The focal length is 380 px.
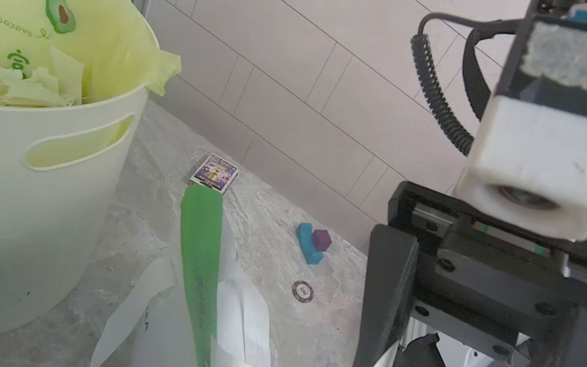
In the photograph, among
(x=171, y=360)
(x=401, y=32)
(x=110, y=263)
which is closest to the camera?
(x=171, y=360)

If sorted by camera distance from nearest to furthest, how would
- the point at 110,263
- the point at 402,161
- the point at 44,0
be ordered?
the point at 44,0 < the point at 110,263 < the point at 402,161

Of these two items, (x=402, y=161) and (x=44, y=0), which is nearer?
(x=44, y=0)

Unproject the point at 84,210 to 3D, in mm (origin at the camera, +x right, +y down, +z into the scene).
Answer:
(-196, 24, 398)

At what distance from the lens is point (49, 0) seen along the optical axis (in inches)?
17.29

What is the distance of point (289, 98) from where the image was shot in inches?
30.13

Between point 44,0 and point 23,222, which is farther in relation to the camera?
point 44,0

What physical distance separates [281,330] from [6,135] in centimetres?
42.7

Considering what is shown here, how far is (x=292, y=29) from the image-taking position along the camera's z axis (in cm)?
70.2

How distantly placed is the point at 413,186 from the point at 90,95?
0.417 m

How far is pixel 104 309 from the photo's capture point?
0.508 metres

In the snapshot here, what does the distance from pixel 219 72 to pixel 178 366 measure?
0.624 metres

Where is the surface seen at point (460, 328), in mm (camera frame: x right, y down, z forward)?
(81, 66, 172)

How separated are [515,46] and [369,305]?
0.350 ft

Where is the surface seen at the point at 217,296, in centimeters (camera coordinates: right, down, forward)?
(-5.1, 7.5, 28.1)

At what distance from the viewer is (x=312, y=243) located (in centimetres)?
71.1

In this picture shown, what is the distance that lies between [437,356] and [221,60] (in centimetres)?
63.9

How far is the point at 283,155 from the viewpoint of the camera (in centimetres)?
83.1

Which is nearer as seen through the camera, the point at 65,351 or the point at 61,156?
the point at 61,156

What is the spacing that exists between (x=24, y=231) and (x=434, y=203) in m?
0.340

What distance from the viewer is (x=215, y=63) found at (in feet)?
2.609

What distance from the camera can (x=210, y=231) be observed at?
0.994 ft

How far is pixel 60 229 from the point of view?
386mm
